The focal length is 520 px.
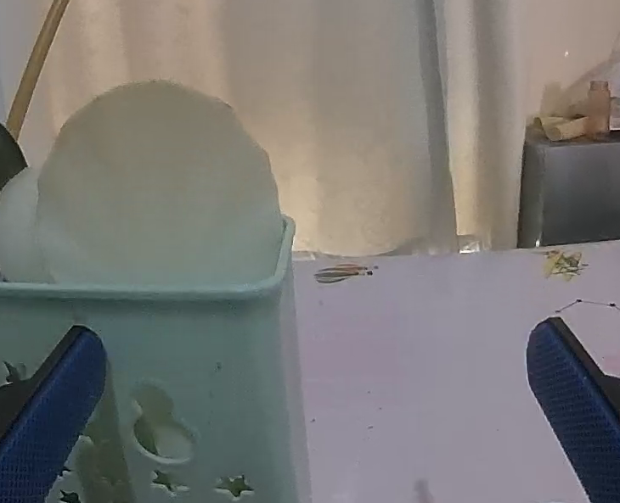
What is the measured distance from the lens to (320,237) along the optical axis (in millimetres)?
1447

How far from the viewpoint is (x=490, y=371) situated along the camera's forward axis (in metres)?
0.32

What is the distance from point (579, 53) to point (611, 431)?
4.999 feet

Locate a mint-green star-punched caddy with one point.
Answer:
(182,388)

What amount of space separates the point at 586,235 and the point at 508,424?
1.18 m

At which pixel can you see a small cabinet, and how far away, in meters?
(599,176), 1.208 meters

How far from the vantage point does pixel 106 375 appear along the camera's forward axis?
117 millimetres

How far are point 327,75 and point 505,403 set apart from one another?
3.743ft

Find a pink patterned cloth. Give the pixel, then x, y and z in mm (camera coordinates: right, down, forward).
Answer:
(452, 388), at (85, 84, 308)

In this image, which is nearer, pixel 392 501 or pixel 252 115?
pixel 392 501

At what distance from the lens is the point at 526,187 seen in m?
1.31

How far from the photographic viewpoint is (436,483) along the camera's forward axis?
239 millimetres

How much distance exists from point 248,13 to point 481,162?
2.369 feet

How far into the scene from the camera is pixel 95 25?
3.980ft

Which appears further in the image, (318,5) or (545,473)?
(318,5)

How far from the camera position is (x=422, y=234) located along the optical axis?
1.44 metres

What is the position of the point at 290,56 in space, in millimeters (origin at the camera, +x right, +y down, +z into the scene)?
(-47, -488, 1278)

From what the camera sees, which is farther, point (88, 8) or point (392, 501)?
point (88, 8)

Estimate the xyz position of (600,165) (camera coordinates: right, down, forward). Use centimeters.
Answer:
(73.5, -19.8, 119.8)

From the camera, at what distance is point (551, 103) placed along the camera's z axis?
134.1 centimetres
